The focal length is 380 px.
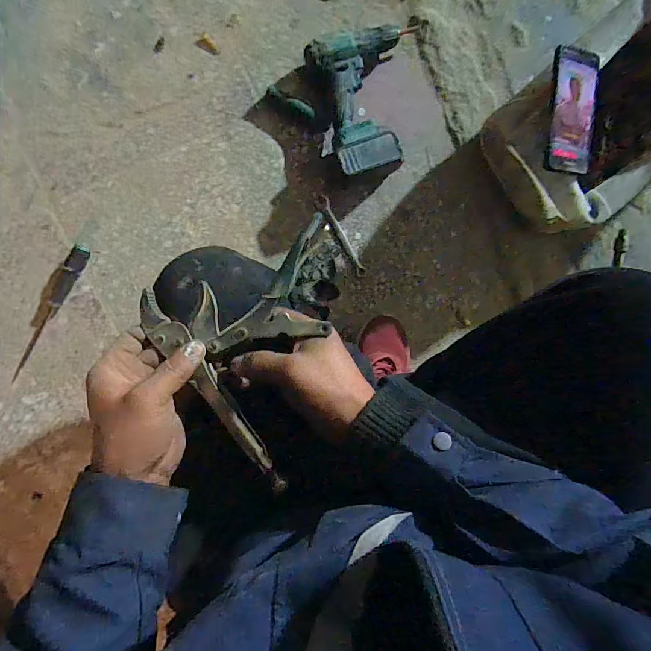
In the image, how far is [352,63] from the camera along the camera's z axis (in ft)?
2.086

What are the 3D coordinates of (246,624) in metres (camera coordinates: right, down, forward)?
(-0.041, 0.154, 0.196)

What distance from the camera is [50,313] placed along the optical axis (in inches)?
26.58

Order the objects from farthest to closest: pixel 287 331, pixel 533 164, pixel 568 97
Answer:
pixel 533 164
pixel 568 97
pixel 287 331

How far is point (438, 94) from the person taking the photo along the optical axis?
2.256ft

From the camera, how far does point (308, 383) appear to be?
0.982ft

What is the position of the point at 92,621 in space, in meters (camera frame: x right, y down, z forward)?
(-0.162, 0.206, 0.264)

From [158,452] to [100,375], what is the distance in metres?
0.081

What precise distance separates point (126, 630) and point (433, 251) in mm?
661

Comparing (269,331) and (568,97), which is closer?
(269,331)

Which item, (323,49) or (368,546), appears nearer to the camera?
(368,546)

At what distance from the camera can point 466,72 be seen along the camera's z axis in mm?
685

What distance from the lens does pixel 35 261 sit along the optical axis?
26.22 inches

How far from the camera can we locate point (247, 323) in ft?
1.138

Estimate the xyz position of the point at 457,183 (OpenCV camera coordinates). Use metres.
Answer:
(0.240, -0.259, 0.695)

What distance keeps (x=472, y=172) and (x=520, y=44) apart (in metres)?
0.246

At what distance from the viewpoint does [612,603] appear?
0.170 metres

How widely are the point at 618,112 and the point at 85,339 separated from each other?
102.3 cm

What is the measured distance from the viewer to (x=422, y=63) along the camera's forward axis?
0.682 metres

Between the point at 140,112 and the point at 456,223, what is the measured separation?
59.0 centimetres

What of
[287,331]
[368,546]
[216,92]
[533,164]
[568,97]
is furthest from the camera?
[216,92]

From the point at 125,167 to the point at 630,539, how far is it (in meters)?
0.799

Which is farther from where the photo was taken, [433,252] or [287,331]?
[433,252]
